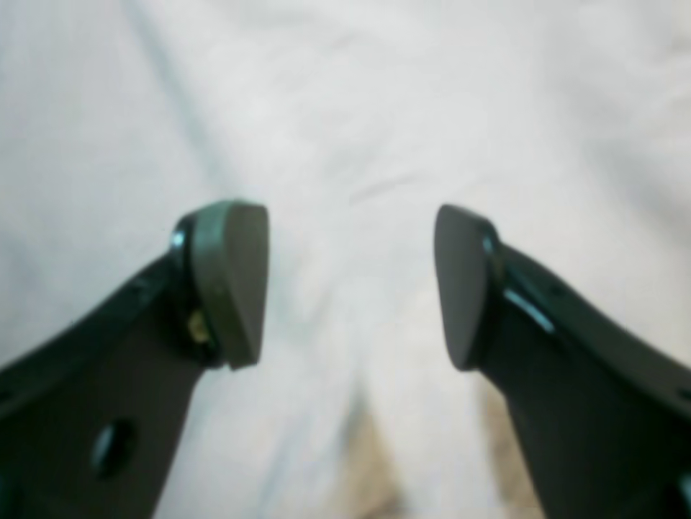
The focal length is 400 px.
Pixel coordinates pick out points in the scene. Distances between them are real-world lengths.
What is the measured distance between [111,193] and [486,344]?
24.7 centimetres

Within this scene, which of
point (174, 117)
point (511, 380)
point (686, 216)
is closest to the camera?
point (511, 380)

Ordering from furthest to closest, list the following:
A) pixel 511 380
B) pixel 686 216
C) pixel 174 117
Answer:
pixel 174 117 > pixel 686 216 > pixel 511 380

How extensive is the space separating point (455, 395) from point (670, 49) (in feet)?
0.600

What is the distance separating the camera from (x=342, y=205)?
0.207m

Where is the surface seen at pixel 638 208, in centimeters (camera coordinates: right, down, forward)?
(12.9, -2.2, 17.1)

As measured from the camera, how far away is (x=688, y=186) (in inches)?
6.56

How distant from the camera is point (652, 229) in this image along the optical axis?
169 mm

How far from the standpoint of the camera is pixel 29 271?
0.849ft

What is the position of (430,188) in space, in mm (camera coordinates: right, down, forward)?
(42, -35, 196)

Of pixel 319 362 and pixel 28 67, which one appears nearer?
pixel 319 362

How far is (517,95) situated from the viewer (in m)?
0.189

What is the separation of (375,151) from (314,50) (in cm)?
7.1

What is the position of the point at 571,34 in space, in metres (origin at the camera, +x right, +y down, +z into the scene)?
(0.107, -0.106, 0.184)

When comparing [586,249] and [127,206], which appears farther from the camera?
[127,206]

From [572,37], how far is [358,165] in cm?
11.7

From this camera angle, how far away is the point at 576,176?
17.9 centimetres

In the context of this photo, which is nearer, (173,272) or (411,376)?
(173,272)

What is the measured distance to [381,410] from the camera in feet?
0.625

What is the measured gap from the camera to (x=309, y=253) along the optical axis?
0.688 ft

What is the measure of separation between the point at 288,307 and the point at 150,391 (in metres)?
0.136

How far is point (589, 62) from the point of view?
181 mm

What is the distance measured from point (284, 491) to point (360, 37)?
0.793 ft
